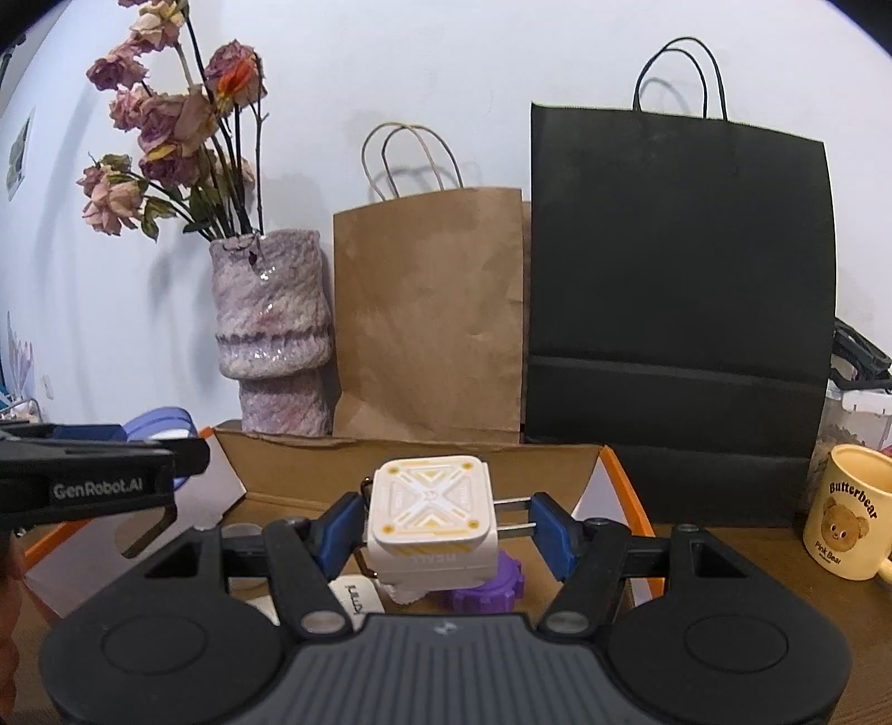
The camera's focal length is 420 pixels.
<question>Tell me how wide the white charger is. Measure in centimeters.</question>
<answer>3.9 cm wide.</answer>
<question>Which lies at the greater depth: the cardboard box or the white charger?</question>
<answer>That would be the cardboard box.</answer>
